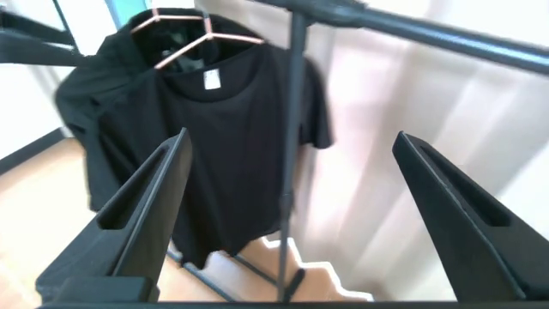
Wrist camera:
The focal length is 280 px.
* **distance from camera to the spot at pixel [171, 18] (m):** 0.499
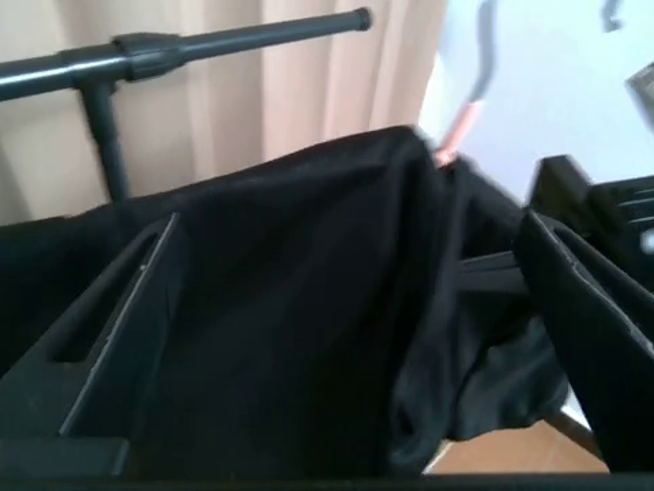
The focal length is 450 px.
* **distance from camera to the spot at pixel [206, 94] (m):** 0.708
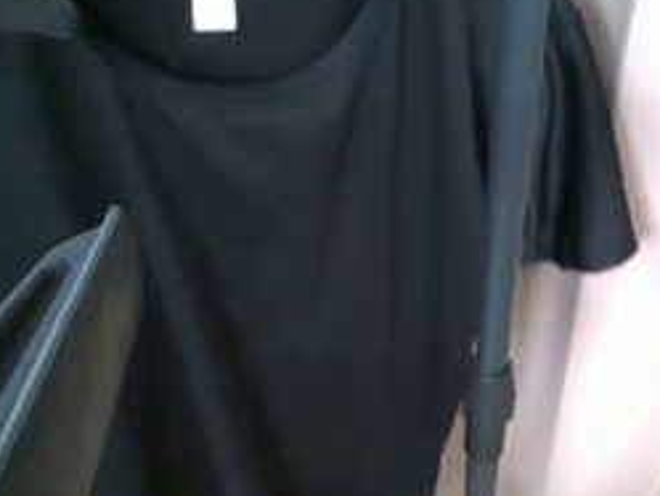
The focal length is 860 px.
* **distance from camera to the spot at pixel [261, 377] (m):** 0.649
